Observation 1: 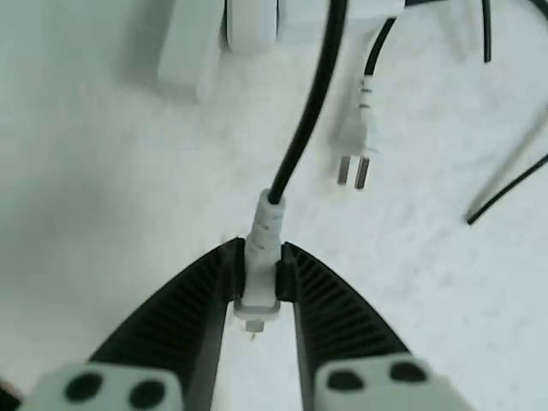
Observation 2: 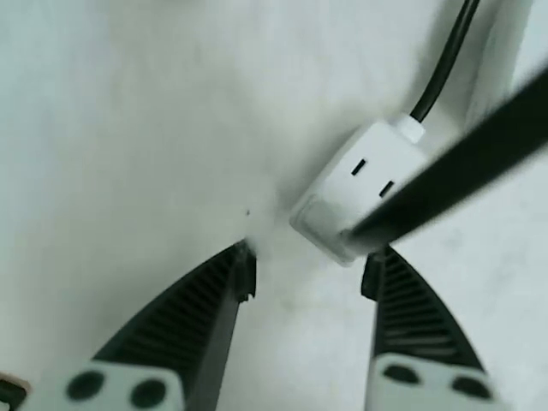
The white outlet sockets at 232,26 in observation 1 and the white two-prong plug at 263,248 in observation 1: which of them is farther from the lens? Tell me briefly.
the white outlet sockets
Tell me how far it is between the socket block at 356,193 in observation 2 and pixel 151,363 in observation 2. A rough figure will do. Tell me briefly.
That's roughly 9 cm.
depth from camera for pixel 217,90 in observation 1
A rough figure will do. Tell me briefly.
I'd say 20 cm.
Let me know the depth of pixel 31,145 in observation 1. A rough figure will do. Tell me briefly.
About 20 cm.
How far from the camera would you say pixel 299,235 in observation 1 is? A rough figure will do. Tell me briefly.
I'd estimate 22 cm.
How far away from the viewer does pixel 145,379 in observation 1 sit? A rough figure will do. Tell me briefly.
Roughly 7 cm from the viewpoint.
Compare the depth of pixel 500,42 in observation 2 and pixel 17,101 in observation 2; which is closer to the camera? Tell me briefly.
Pixel 500,42 in observation 2 sits closer.
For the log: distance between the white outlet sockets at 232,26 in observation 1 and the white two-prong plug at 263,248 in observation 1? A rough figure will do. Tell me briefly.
I get 11 cm.
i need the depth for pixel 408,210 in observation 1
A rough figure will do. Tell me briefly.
That's 22 cm.
